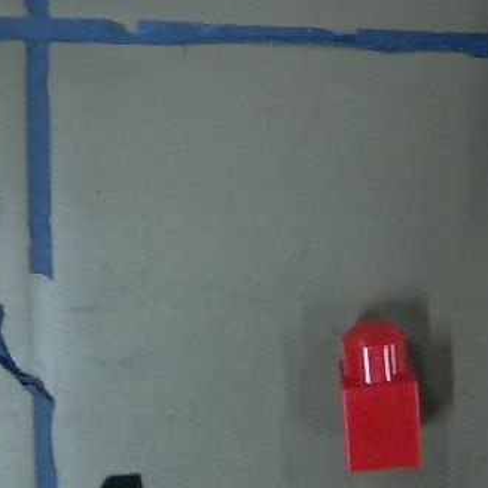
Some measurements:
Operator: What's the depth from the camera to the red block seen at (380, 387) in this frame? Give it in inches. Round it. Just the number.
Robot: 11
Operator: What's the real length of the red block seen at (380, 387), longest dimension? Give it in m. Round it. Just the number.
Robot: 0.06
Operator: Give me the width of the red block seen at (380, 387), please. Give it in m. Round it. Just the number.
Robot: 0.03
